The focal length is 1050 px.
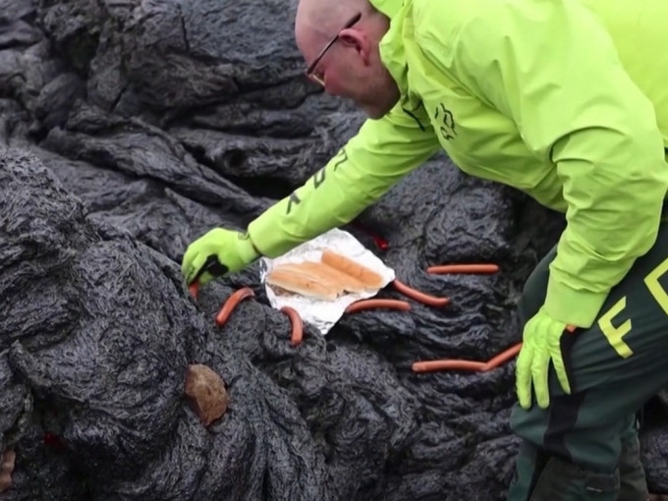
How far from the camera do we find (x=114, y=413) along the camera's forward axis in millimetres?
2150

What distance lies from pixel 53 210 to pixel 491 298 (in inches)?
58.8

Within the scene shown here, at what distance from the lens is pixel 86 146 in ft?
11.2

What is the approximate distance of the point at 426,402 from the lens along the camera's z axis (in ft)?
9.96

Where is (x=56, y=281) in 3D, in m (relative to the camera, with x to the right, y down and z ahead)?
(-0.58, 0.06, 2.19)

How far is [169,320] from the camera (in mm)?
2357

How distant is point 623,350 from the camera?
2312 millimetres

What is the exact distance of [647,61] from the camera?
2111 mm

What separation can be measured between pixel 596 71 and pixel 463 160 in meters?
0.43

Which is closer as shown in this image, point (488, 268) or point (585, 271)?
point (585, 271)

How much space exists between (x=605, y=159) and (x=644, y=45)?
317 millimetres

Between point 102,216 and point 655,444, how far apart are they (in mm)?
1774

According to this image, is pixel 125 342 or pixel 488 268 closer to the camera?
pixel 125 342

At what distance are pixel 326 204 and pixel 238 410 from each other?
23.8 inches

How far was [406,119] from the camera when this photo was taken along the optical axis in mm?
2598

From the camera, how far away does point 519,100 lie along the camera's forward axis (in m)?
1.98

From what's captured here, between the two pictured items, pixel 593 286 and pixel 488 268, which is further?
pixel 488 268

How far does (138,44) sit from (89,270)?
4.76ft

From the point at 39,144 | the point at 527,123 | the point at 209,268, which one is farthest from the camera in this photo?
the point at 39,144

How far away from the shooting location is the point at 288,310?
292cm

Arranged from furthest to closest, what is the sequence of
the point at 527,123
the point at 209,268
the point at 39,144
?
the point at 39,144 → the point at 209,268 → the point at 527,123

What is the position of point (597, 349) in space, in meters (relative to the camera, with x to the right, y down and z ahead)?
(0.58, 0.22, 2.32)

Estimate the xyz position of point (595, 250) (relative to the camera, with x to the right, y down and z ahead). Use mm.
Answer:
(528, 1, 2123)
